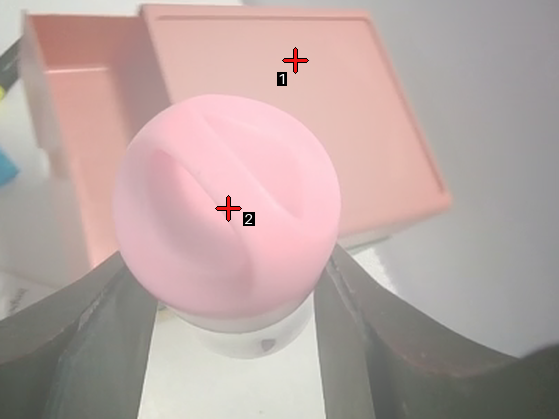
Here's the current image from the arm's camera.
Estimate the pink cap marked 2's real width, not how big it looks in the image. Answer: Around 45 mm.
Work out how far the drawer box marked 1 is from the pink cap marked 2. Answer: Around 320 mm.
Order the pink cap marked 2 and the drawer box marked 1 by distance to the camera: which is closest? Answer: The pink cap.
